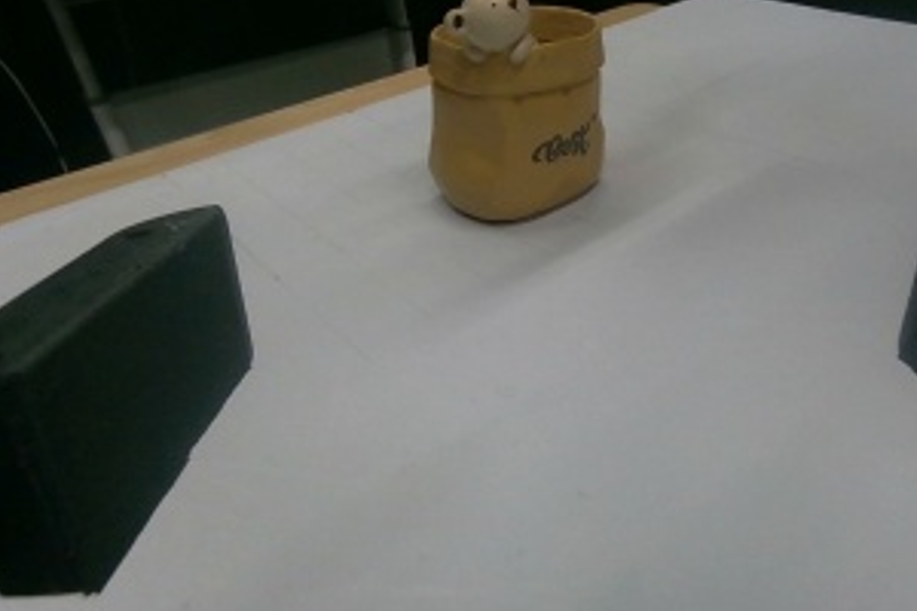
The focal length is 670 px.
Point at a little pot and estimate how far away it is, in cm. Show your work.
Location: (518, 111)
Opposite edges: (432, 93), (600, 93)
Size in pixels = 600 − 432 = 168 px
Actual size ≈ 7.4 cm
Distance = focal length × actual size / size in pixels = 670 × 7.4 / 168 = 29.5 cm
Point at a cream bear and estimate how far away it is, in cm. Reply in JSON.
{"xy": [487, 19], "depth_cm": 24.9}
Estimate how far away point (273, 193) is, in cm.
34.6
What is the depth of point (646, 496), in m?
0.180
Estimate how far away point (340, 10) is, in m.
1.759
